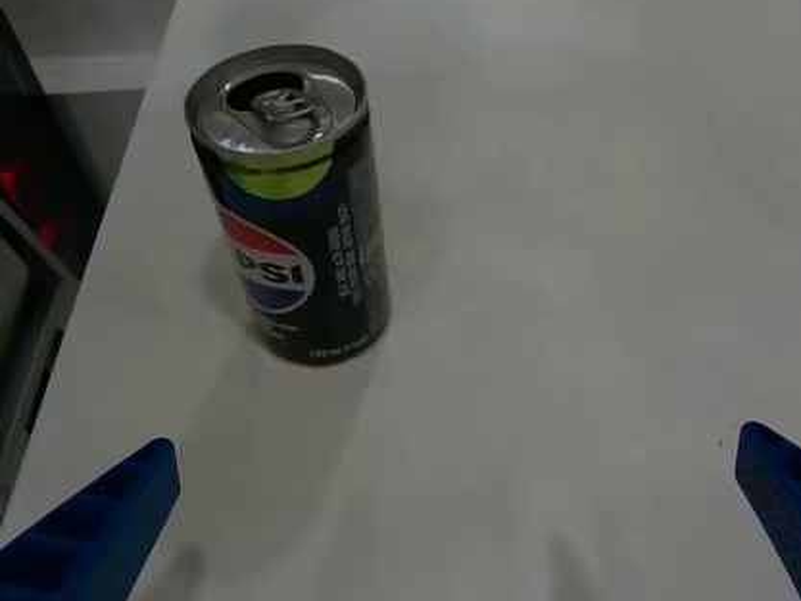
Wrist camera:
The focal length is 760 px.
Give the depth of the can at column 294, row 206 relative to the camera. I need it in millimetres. 211 millimetres
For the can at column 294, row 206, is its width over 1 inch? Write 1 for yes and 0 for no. 1
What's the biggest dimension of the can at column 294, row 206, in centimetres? 11.0 centimetres
